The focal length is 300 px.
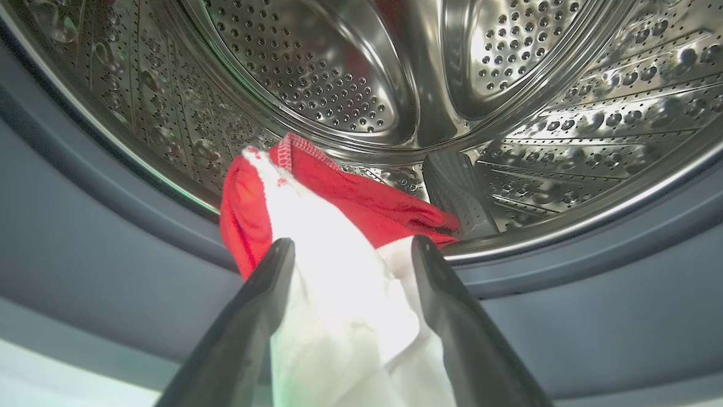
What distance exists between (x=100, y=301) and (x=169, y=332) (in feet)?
0.09

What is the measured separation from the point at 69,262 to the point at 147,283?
2.8 cm

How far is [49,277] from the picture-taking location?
9.6 cm

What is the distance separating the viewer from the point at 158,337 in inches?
4.48

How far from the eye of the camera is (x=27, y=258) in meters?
0.09

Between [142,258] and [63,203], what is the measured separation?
1.42 inches

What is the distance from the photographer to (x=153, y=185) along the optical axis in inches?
5.71

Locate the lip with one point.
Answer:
[531,265]

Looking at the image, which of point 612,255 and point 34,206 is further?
point 612,255

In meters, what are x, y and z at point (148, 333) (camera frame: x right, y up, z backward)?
(-0.086, -0.053, -0.112)

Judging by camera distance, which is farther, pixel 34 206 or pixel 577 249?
pixel 577 249

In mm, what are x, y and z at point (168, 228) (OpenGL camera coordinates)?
(-94, -12, -139)

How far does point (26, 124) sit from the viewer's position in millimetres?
110

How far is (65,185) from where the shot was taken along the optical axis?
11.5cm

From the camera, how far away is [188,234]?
14.2 centimetres

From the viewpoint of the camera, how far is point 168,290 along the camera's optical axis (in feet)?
0.41

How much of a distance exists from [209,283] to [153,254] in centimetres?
2.8
